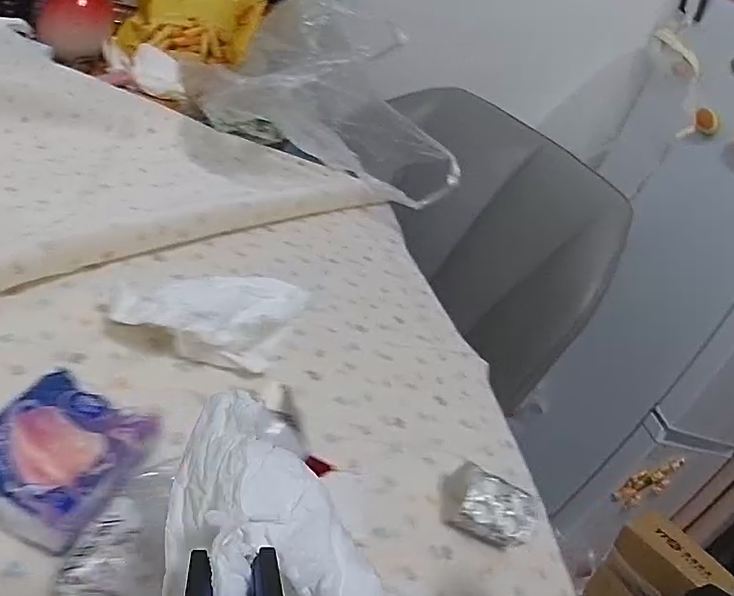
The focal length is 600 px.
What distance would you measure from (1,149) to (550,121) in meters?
1.121

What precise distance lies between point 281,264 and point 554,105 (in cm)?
102.8

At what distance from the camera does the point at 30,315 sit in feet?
0.847

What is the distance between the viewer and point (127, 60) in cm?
70.8

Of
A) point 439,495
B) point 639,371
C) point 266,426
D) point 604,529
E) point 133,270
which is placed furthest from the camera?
point 604,529

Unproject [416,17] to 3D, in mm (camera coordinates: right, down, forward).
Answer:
(119, -538, 1050)

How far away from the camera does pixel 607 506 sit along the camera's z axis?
114.8 centimetres

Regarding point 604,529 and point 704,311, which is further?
point 604,529

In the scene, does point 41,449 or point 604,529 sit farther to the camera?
point 604,529

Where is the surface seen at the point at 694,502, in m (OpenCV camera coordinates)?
(0.883, 0.462, 1.311)

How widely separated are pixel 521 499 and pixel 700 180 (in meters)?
1.051

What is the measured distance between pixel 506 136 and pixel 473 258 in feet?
0.690

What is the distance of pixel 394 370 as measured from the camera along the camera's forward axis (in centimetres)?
37.6

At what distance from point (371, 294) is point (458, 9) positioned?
0.852m

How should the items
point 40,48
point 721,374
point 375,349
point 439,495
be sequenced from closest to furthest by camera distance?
point 439,495 < point 375,349 < point 40,48 < point 721,374

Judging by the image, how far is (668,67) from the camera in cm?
112.8

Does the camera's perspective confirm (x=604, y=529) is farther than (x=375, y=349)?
Yes

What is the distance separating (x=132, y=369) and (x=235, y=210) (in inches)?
7.68

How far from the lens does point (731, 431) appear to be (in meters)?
1.163

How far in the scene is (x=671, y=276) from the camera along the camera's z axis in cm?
109.9

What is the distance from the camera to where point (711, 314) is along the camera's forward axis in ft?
3.305

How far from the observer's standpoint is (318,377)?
0.331 metres

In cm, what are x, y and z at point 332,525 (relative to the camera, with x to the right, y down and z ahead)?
(-0.7, 5.1, 12.8)
